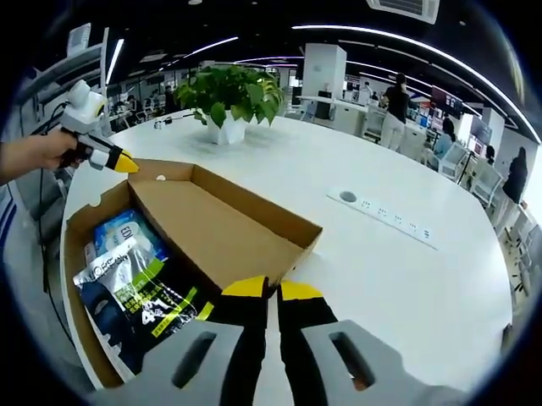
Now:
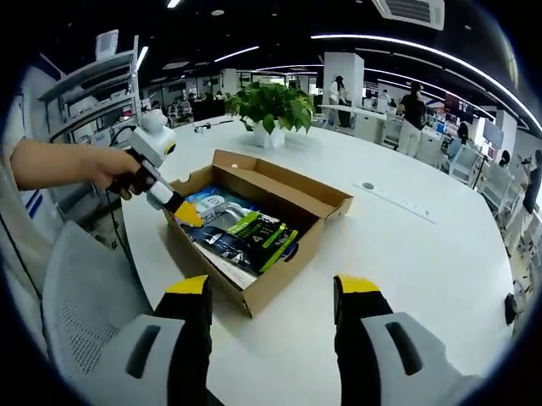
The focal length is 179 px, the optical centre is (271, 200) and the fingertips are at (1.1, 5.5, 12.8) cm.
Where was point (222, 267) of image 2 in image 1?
[107, 352]
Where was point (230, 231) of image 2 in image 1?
[119, 297]
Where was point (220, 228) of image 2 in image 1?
[109, 290]
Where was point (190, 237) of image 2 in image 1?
[82, 298]
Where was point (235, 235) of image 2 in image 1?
[121, 306]
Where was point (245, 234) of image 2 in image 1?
[135, 305]
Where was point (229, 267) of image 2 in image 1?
[113, 355]
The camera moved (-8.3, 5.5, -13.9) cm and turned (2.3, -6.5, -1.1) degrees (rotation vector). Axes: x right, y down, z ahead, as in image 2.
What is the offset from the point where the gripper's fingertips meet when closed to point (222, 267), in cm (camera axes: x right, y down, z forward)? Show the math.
Same point in image 1: (107, 352)
Lens distortion: too large to triangulate
Depth by eye ≈ 20.8 cm
Right of the camera ≈ -6.2 cm
Down from the camera ≈ 8.5 cm
From the fingertips = (right, down, depth) - fingertips = (-6.2, 8.5, 20.8) - (1.1, 5.5, 12.8) = (-7.3, 3.0, 8.0) cm
Between the fingers? no
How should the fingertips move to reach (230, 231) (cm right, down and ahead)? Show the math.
Same point in image 1: (119, 297)
Lens distortion: too large to triangulate
Depth by eye ≈ 26.3 cm
Right of the camera ≈ -6.2 cm
Down from the camera ≈ 4.7 cm
From the fingertips = (right, down, depth) - fingertips = (-6.2, 4.7, 26.3) - (1.1, 5.5, 12.8) = (-7.3, -0.8, 13.5) cm
Between the fingers? no
